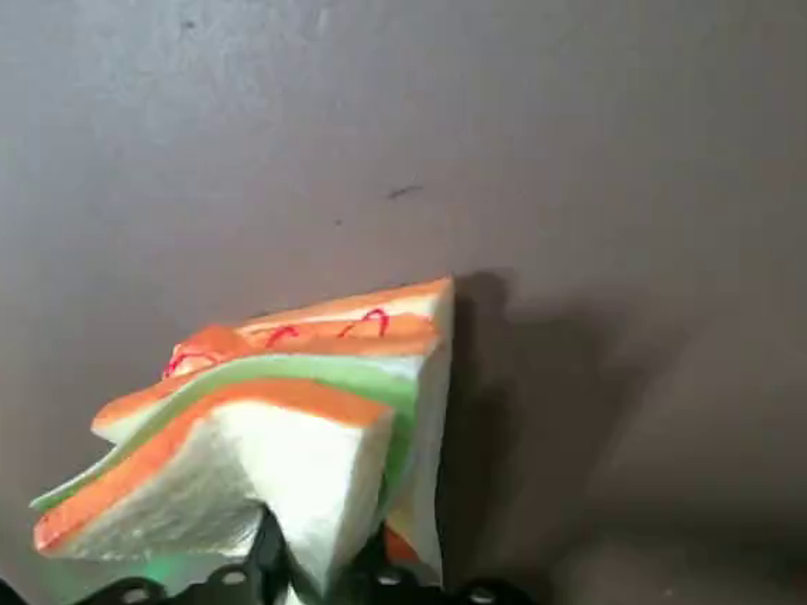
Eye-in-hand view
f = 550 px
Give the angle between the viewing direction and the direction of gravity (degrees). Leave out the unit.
38

